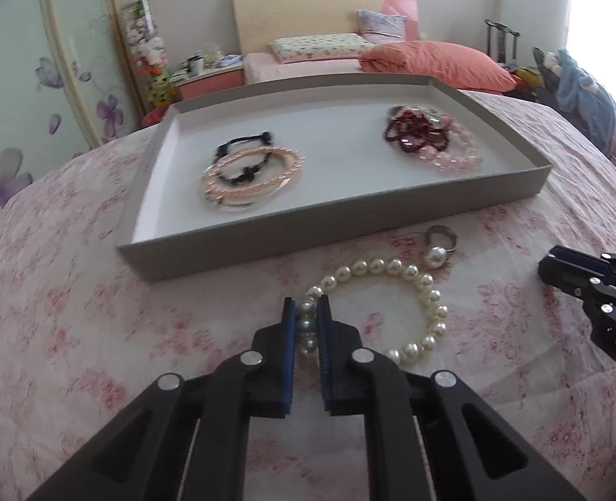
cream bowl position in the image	Not in this picture.
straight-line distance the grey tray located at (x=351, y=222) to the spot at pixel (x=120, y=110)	195 centimetres.
